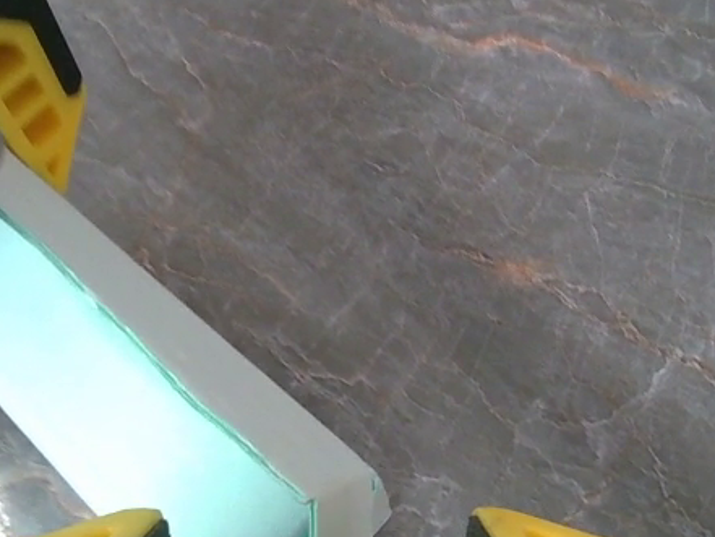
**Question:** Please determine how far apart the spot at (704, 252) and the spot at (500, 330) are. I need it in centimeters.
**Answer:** About 8.3 cm apart.

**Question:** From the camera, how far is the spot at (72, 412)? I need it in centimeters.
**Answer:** The camera is 11.8 cm from the spot at (72, 412).

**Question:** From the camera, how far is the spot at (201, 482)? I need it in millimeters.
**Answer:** 112 mm or so.

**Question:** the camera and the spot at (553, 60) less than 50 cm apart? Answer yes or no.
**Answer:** yes

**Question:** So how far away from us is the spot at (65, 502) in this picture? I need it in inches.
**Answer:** Estimated at 8.7 in.

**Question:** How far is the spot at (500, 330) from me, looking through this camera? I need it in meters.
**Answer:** I'd say 0.239 m.

